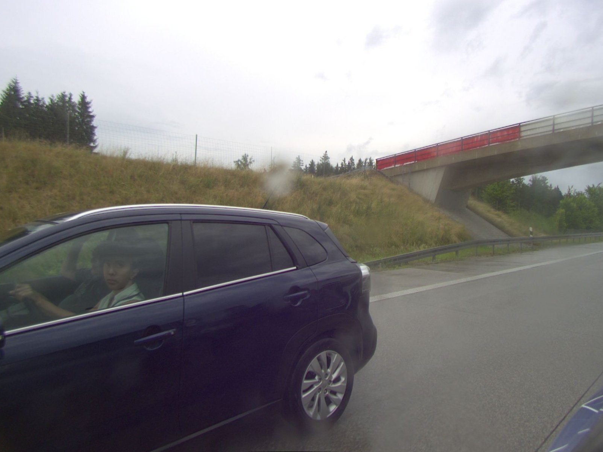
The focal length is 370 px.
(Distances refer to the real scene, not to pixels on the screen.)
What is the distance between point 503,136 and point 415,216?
9049 millimetres

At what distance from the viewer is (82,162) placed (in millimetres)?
14055

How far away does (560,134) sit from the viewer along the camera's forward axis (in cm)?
2390

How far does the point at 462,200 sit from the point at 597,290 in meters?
26.5

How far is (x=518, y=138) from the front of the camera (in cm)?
2553

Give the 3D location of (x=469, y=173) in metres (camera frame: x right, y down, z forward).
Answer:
(13.47, -4.10, 30.37)

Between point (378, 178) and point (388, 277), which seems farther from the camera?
point (378, 178)

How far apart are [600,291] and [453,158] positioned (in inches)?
1027

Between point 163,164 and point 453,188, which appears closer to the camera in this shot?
point 163,164

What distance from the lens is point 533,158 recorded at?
27001 millimetres

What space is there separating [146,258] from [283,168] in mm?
19929

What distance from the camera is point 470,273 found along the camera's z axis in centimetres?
1124

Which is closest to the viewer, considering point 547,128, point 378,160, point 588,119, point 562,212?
point 588,119

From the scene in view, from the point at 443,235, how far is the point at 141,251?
22.5 m

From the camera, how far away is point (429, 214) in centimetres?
2556

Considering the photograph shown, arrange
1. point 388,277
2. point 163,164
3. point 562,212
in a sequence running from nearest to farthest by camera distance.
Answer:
point 388,277 < point 163,164 < point 562,212

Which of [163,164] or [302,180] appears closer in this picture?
[163,164]

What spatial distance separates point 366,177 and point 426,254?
1797cm

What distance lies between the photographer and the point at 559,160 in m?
25.9

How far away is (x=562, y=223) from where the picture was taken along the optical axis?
4129cm

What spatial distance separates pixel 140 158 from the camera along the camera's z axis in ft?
52.9

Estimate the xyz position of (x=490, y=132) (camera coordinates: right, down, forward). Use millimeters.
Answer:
(13671, -6530, 27263)

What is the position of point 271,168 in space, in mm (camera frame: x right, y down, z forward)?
(-1731, -3105, 21075)
